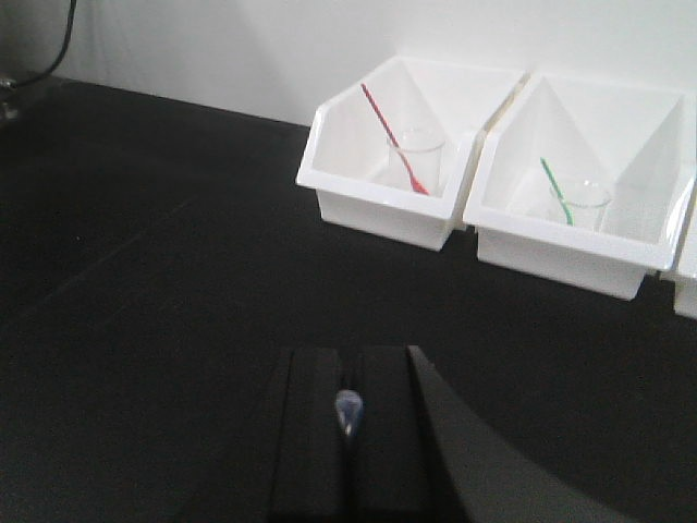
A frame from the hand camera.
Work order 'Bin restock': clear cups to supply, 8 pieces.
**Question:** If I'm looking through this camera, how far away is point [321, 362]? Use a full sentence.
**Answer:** From the lens, point [321, 362] is about 111 millimetres away.

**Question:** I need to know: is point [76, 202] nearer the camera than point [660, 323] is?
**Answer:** No.

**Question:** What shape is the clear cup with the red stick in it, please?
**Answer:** Roughly cylindrical

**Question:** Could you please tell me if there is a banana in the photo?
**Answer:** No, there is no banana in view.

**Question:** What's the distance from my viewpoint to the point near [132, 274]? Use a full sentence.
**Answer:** The image puts the point near [132, 274] at a depth of 492 millimetres.

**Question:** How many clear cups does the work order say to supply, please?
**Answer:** 8 pieces

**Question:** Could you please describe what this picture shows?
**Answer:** A dark gripper is in front of a black surface, with white open bins at the back, two of which hold a clear cup with a thin stick in it, one red and one green.

